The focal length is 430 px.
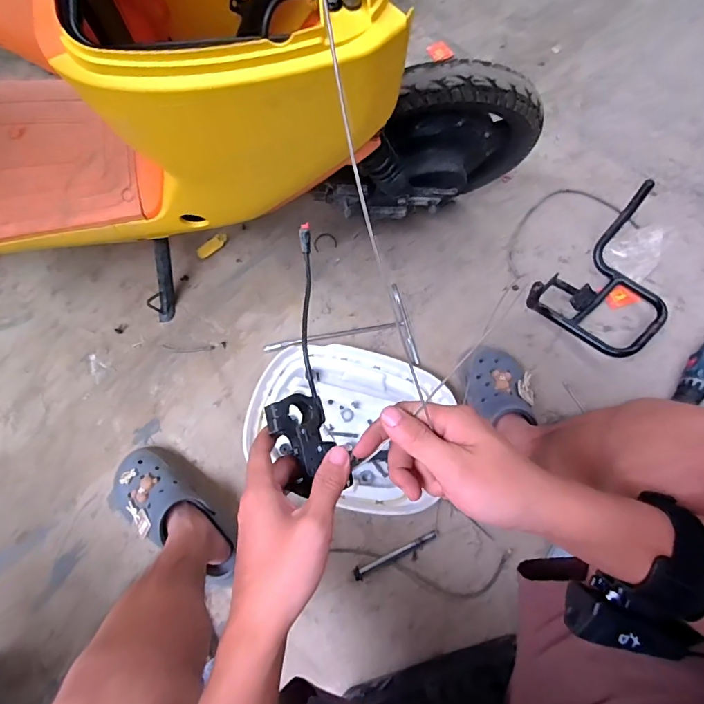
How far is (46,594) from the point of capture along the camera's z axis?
68.5cm

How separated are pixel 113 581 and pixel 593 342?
3.039ft

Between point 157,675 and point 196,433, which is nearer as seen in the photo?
point 157,675

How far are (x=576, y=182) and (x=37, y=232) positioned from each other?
1047 millimetres

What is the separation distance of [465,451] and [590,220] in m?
0.851

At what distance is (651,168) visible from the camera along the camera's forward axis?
1006 millimetres

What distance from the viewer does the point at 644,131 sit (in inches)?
40.36

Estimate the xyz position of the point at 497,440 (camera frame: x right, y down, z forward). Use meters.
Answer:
(0.093, 0.057, 0.278)

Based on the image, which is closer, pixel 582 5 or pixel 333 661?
pixel 333 661

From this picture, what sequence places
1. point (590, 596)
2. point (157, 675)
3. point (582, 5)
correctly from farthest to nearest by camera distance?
point (582, 5), point (157, 675), point (590, 596)

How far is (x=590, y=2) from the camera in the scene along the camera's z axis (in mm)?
1183

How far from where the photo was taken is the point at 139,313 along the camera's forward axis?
0.871 meters

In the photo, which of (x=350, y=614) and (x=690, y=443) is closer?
(x=690, y=443)

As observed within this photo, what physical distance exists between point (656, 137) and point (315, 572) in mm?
1233

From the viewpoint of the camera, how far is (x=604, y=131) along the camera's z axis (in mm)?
1039

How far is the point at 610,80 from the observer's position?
110.7 centimetres

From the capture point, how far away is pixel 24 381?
809 millimetres

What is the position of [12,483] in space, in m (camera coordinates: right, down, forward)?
(-0.583, 0.226, 0.742)

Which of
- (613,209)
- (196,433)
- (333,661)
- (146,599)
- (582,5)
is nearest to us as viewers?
(146,599)

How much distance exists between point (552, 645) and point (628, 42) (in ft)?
4.670

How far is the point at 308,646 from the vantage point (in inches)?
25.61

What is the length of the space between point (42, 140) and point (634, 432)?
87.9cm

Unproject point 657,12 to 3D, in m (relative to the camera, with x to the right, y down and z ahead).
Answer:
(0.818, -0.909, 1.160)
